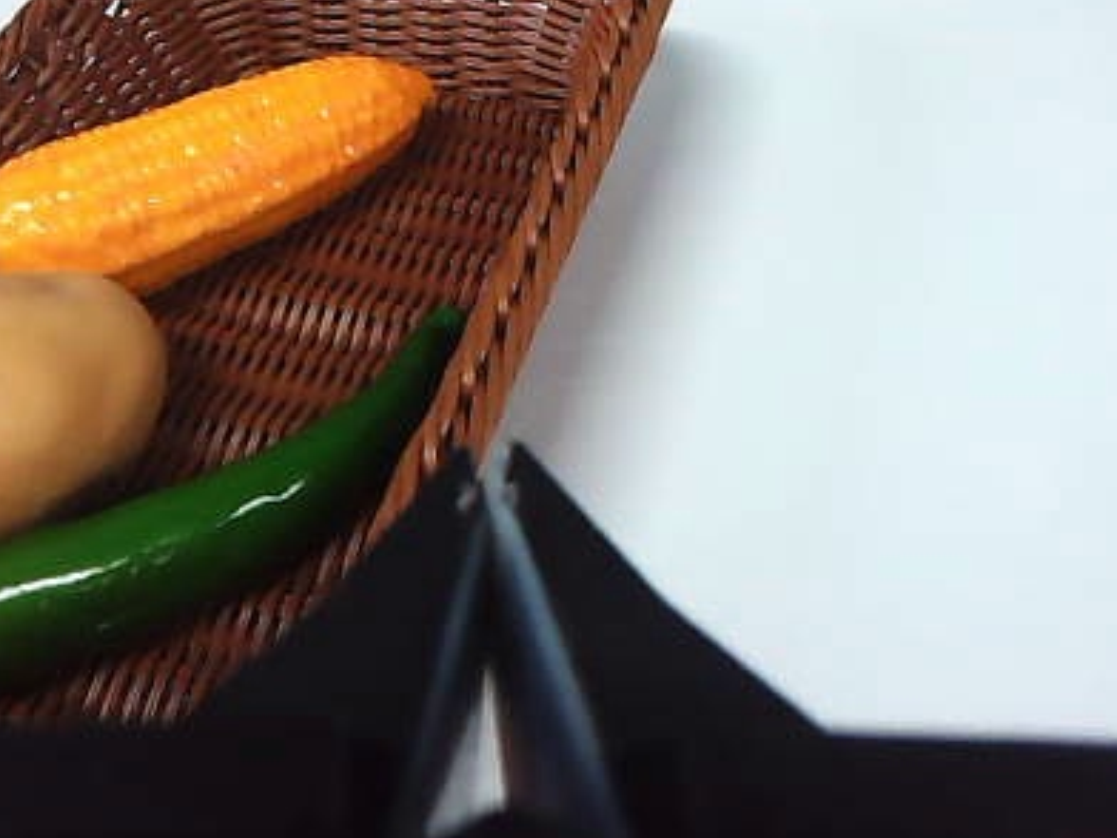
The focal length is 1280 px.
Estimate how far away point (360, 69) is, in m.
0.381
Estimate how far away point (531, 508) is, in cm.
11.2
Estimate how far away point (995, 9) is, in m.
0.441
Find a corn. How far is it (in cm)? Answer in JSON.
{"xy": [141, 200], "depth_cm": 34.5}
